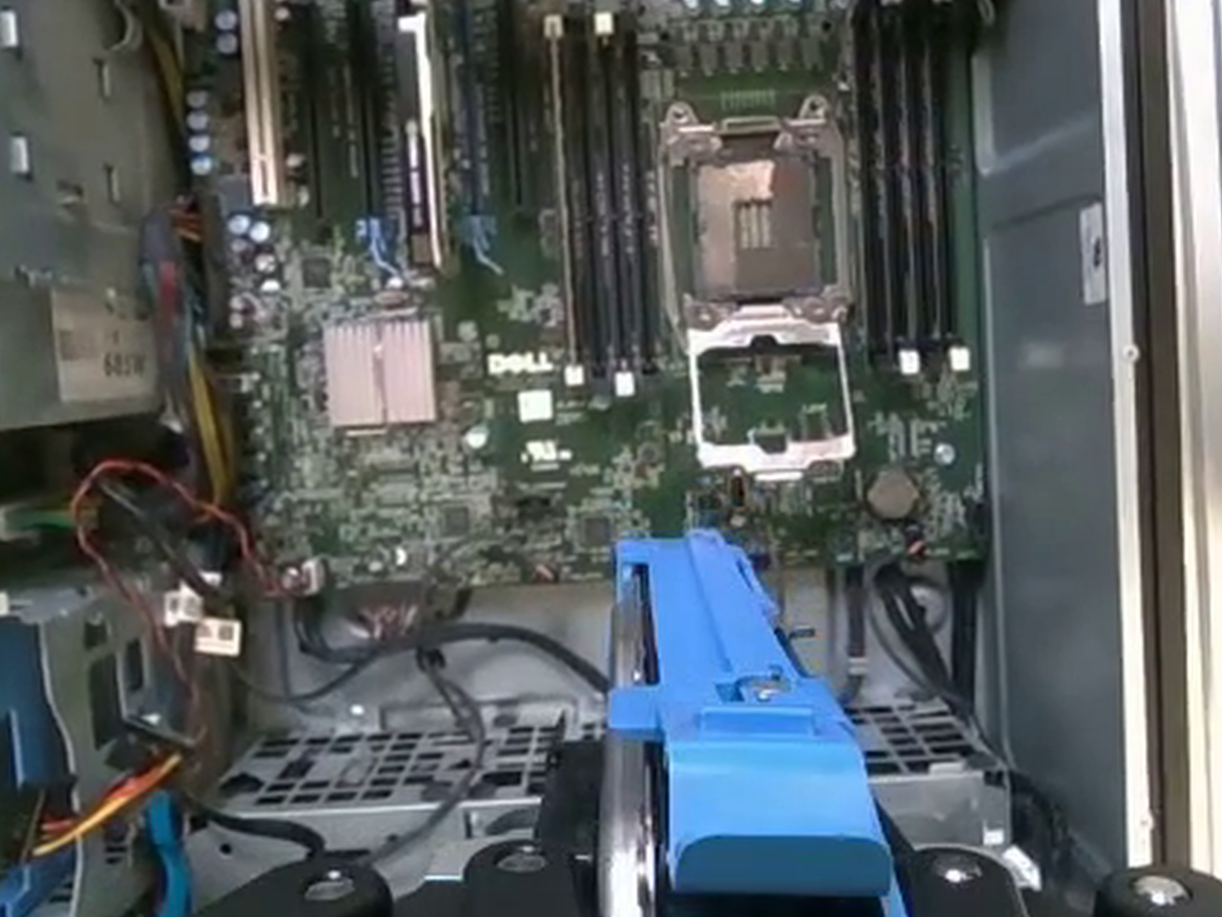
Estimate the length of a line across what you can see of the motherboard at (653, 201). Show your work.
Real span ~ 31.2 cm
Endpoints: (212, 227), (967, 184)
Span in pixels = sqrt((967 - 212)**2 + (227 - 184)**2) = 756 px
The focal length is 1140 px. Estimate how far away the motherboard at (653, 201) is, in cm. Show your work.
Depth = focal length * real span / span in pixels = 1140 * 31.2 / 756 = 47.0 cm
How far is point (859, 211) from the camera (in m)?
0.470
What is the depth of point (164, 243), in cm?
41.0
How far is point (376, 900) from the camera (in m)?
0.098
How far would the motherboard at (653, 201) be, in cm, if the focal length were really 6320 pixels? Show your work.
Depth = focal length * real span / span in pixels = 6320 * 31.2 / 756 = 260.8 cm
